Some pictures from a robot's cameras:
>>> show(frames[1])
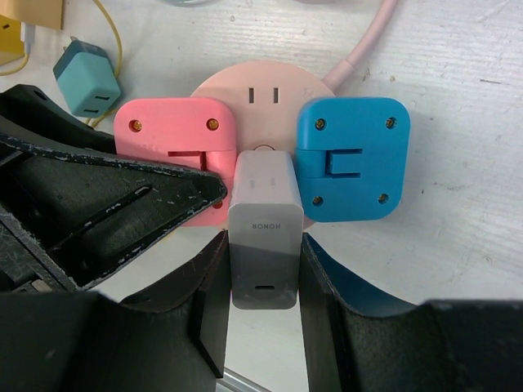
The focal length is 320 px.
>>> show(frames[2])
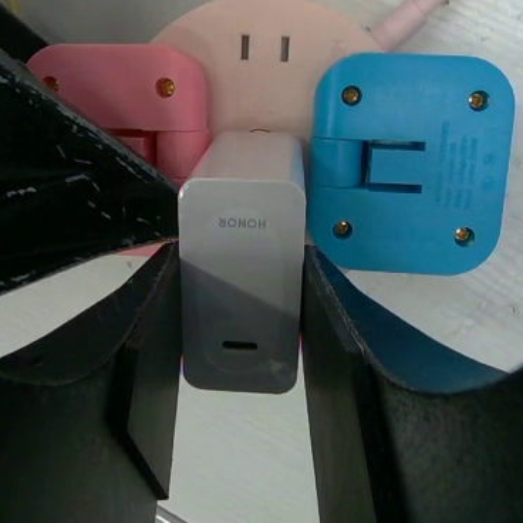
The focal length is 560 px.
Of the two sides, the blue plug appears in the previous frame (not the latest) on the left.
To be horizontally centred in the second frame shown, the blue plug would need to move left.
